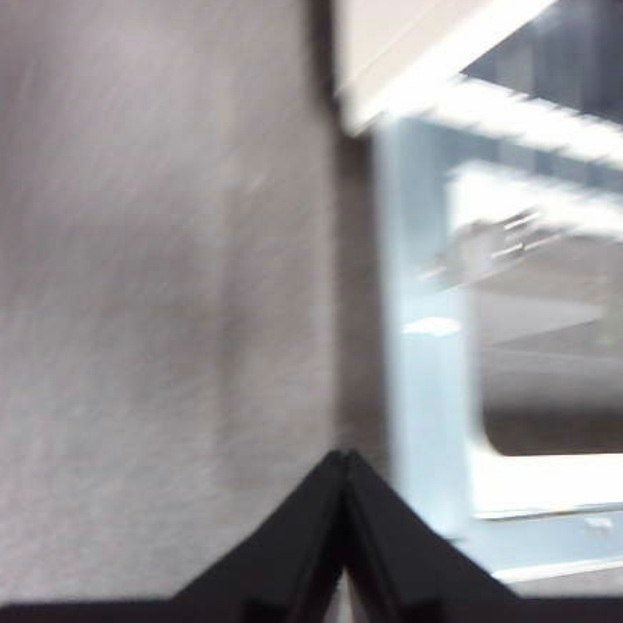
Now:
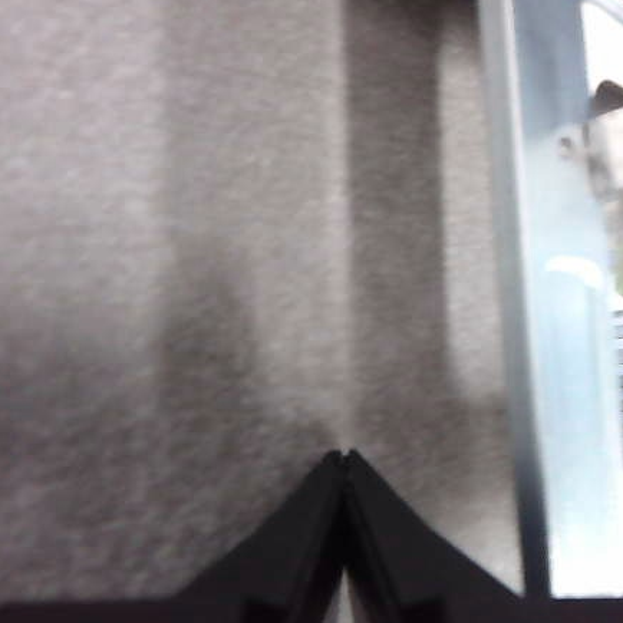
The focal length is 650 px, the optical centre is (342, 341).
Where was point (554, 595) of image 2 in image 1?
[411, 486]
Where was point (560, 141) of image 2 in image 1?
[434, 258]
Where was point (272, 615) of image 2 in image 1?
on the gripper
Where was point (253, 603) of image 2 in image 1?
on the gripper
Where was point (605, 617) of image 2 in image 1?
on the gripper
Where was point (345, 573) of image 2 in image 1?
on the gripper
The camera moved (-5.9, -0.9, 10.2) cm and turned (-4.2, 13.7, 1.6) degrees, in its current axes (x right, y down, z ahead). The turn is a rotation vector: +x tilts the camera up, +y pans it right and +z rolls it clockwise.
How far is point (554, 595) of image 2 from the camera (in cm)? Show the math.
Match in image 1: (411, 486)
Lens distortion: small
Without the rotation = (411, 486) rotated by (4.2, -13.7, -1.6) degrees = (258, 437)
Disparity in x = 258 − 554 = -296 px
Pixels from centre = 258 − 342 = -84 px
Depth = (focal length × move right − pixels from centre × move ahead) ÷ disparity = (650 × (-5.9) − (-84) × 10.2) ÷ (-296) = (-3835 − (-856.8)) ÷ (-296) = -2978.2 ÷ (-296) = 10.1 cm
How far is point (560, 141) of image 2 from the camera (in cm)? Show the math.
Match in image 1: (434, 258)
Lens distortion: small
Without the rotation = (434, 258) rotated by (4.2, -13.7, -1.6) degrees = (275, 209)
Disparity in x = 275 − 560 = -285 px
Pixels from centre = 275 − 342 = -67 px
Depth = (focal length × move right − pixels from centre × move ahead) ÷ disparity = (650 × (-5.9) − (-67) × 10.2) ÷ (-285) = (-3835 − (-683.4)) ÷ (-285) = -3151.6 ÷ (-285) = 11.1 cm
